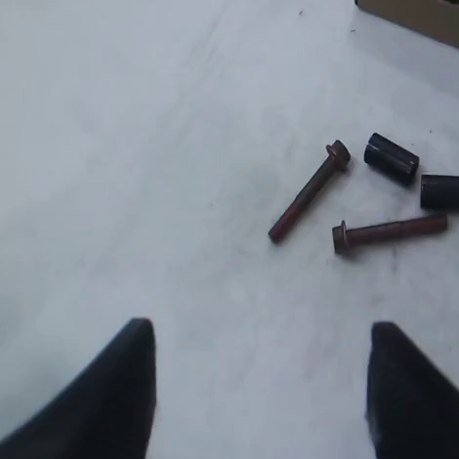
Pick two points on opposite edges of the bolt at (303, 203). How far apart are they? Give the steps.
True size ≈ 7.5 cm
Endpoints: (278, 242), (343, 145)
Size in pixels = √((343 − 278)² + (242 − 145)²) = 117 px
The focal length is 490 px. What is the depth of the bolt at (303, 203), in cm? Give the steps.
Depth = focal length × true size / size in pixels = 490 × 7.5 / 117 = 31.4 cm
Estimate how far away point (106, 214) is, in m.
0.369
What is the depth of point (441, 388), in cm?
9.5
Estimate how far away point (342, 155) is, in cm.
32.0
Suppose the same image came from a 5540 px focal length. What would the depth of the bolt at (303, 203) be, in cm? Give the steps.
Depth = focal length × true size / size in pixels = 5540 × 7.5 / 117 = 355.1 cm
